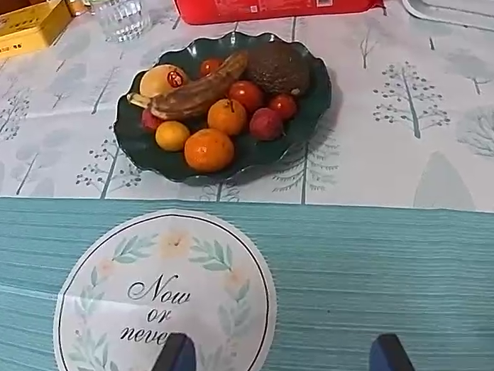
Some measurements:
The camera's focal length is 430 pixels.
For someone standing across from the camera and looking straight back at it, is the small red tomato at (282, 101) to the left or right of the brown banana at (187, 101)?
left
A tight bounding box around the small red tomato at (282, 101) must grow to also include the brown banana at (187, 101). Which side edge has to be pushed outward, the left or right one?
left
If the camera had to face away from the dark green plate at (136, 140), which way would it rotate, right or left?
right
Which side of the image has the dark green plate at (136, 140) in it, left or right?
left
